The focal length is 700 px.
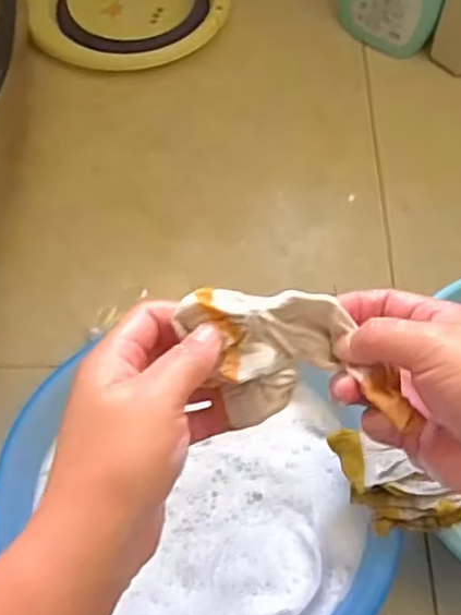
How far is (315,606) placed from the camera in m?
0.635

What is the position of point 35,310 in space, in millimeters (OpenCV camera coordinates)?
(-234, 3, 855)

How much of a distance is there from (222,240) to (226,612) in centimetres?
46.6

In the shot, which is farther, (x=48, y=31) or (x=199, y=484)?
(x=48, y=31)

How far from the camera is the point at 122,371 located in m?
0.295

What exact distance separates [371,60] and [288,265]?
1.328 ft

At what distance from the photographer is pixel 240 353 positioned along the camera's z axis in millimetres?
318

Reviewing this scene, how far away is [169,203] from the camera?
935 mm

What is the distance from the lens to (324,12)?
3.652ft

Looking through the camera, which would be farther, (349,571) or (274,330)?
(349,571)

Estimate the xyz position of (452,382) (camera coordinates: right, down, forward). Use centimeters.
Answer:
(8.7, 2.9, 26.8)

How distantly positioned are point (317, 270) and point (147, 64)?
44.0 cm

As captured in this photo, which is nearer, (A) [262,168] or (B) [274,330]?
(B) [274,330]

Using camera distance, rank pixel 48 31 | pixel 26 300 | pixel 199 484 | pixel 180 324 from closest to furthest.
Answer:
pixel 180 324 → pixel 199 484 → pixel 26 300 → pixel 48 31

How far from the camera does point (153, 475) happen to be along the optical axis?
0.266 meters

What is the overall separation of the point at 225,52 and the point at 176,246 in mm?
355

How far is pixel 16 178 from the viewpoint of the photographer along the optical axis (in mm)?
943

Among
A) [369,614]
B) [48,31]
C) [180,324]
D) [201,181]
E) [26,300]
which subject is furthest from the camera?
[48,31]

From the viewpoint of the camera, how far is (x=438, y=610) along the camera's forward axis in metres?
0.705

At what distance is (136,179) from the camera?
0.951 m

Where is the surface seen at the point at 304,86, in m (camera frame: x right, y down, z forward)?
(0.111, -0.329, 1.030)

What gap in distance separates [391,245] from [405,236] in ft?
0.094

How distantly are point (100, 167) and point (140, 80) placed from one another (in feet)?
0.619
